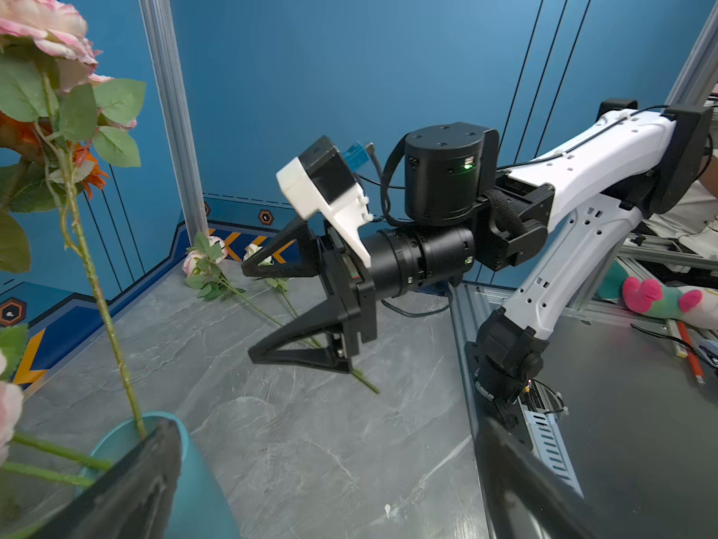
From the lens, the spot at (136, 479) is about 65 mm away.
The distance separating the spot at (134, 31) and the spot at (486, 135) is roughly 760 mm.
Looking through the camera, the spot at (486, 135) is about 239 mm away.
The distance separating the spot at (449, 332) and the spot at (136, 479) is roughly 669 mm.
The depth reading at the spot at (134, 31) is 580 mm.
